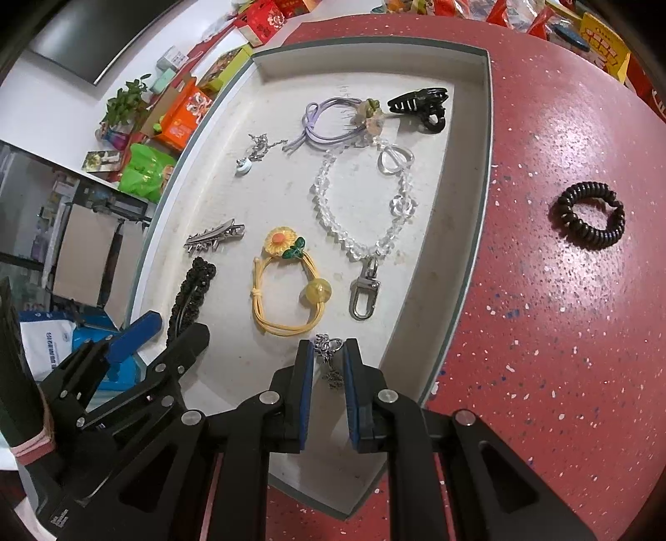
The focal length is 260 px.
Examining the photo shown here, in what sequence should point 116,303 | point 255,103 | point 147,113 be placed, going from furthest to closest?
1. point 147,113
2. point 116,303
3. point 255,103

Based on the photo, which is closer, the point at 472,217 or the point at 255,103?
the point at 472,217

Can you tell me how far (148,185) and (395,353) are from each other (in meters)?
1.341

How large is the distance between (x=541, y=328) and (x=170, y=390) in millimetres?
196

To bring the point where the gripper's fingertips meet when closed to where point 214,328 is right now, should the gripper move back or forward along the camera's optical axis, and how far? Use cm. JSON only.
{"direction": "forward", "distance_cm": 3.5}

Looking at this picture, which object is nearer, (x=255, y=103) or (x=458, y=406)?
(x=458, y=406)

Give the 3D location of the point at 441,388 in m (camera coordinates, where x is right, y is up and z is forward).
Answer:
(0.058, -0.053, 0.113)

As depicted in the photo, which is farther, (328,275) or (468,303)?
(328,275)

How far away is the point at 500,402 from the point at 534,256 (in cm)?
7.9

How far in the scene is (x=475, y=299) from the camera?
114 mm

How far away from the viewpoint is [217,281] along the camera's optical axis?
16.7 centimetres

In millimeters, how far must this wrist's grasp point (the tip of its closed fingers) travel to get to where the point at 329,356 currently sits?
3

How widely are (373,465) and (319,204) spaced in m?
0.153

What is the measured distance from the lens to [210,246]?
17.6cm

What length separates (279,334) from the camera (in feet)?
0.460

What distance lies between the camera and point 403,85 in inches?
5.53

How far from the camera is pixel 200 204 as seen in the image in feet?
0.621

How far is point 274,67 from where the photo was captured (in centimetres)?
17.5

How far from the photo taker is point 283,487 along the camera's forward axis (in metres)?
0.098

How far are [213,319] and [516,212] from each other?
0.665 ft

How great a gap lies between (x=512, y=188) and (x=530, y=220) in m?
0.021

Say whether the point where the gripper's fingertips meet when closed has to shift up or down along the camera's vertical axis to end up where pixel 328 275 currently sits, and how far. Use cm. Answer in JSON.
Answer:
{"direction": "up", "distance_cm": 4.1}

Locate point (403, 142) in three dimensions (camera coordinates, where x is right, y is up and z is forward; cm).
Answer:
(4.7, 8.7, 13.5)

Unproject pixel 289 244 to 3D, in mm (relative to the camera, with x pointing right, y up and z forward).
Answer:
(-21, 22, 141)

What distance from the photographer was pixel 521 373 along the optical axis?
98 mm

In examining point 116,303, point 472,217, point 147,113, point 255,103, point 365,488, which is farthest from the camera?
point 147,113

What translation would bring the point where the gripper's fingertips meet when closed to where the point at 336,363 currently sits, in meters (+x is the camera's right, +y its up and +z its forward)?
(0.004, -0.005, 0.000)
